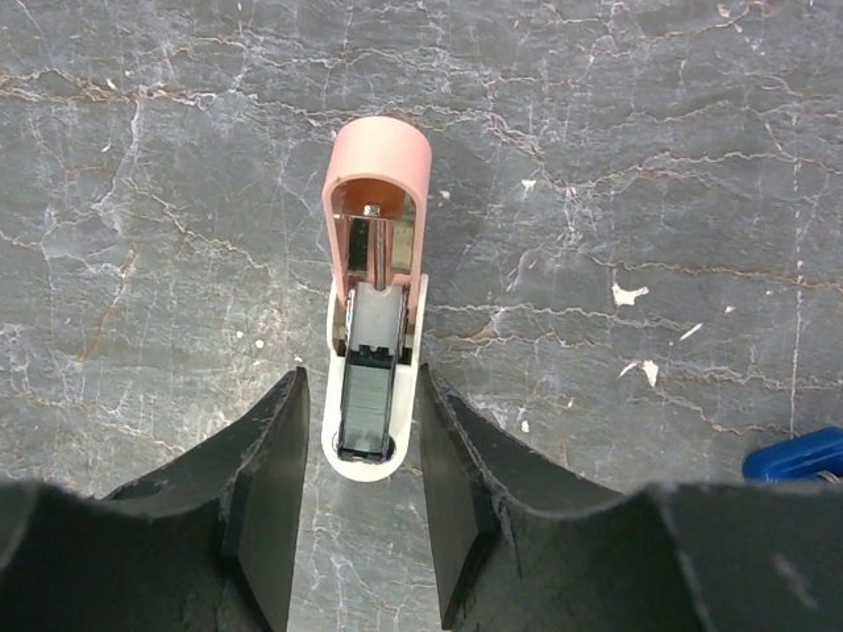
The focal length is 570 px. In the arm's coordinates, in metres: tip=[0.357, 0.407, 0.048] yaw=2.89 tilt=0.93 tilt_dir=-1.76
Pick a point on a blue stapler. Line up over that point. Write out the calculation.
Blue stapler: pixel (826, 454)
Going straight down, the gripper lands at: (368, 377)
Error right in the image ≈ 0.132 m
Error up in the image ≈ -0.022 m
Image right, in the arm's axes = (cos(yaw), sin(yaw)) = (cos(2.89), sin(2.89)) = (-0.969, 0.249)
Image up, in the arm's axes = (-sin(yaw), cos(yaw)) = (-0.249, -0.969)
Move = error right × image right + error up × image up = 0.132 × (-0.969, 0.249) + (-0.022) × (-0.249, -0.969) = (-0.122, 0.054) m
Goal = tip + move = (0.357, 0.407) + (-0.122, 0.054) = (0.235, 0.461) m
Distance to move = √((-0.122)² + 0.054²) = 0.133 m
Lined up before the move (within 0.02 m)? 0.133 ≥ 0.02, so no
